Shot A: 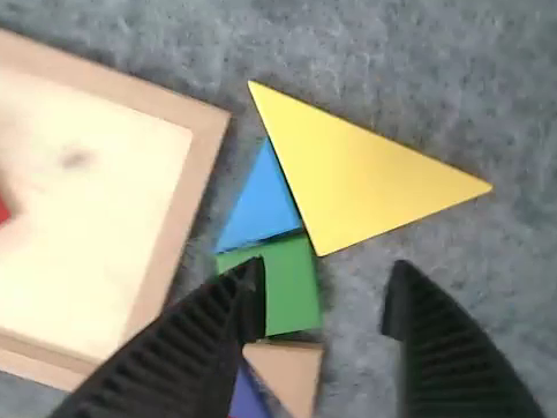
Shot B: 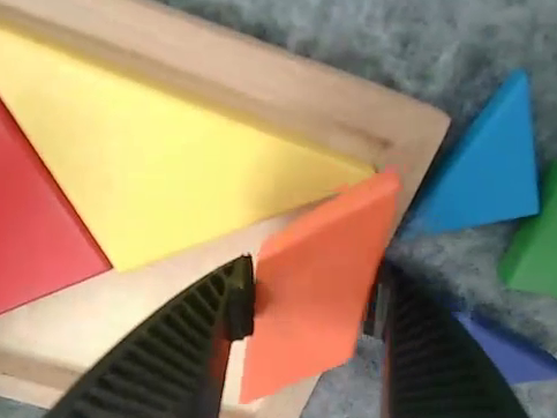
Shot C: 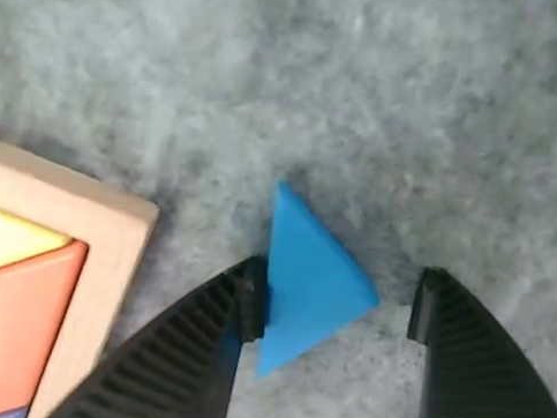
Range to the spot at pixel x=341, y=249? 0.111 m.
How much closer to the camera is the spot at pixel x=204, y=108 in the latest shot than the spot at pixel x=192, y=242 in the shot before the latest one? 0.027 m.
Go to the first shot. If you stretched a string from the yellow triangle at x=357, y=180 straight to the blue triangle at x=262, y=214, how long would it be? 0.036 m.
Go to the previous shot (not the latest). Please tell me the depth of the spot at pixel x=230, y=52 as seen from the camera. 0.108 m.
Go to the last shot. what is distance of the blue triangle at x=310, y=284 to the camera 0.110 m.
